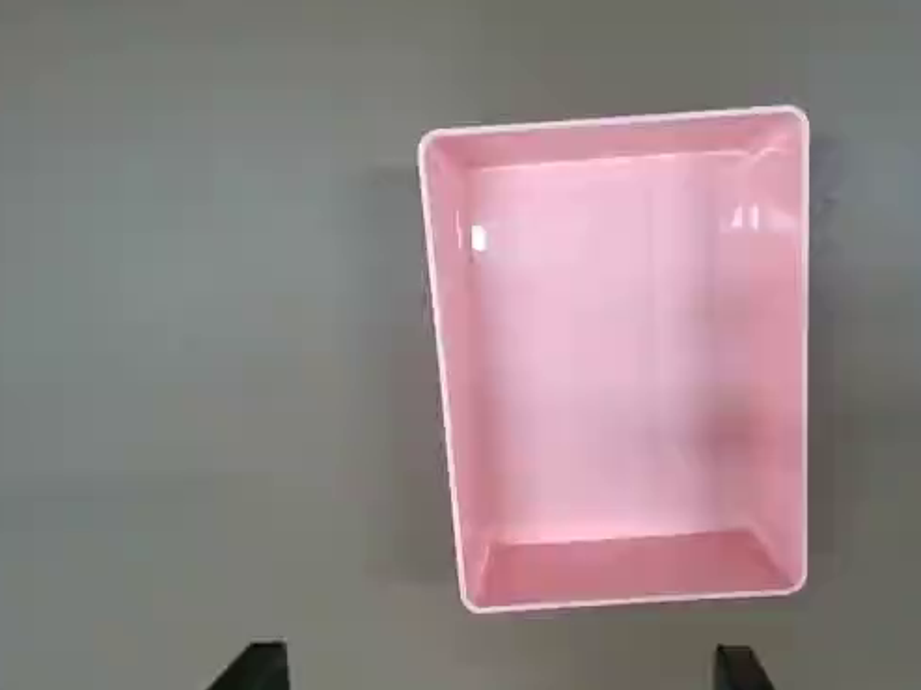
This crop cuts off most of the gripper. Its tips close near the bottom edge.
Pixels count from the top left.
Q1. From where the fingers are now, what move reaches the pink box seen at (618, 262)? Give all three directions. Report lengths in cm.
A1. right 5.8, up 12.2, forward 41.5

